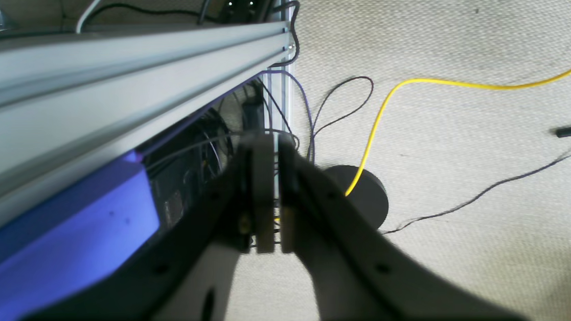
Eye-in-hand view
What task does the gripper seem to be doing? Unclear, perhaps handling cables
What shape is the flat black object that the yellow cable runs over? Round, like a disc
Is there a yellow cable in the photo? Yes, there is
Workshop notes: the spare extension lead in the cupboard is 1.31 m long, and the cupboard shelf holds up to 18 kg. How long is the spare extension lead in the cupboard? The spare extension lead is 1.31 m long.
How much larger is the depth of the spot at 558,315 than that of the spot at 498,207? 10.8 centimeters
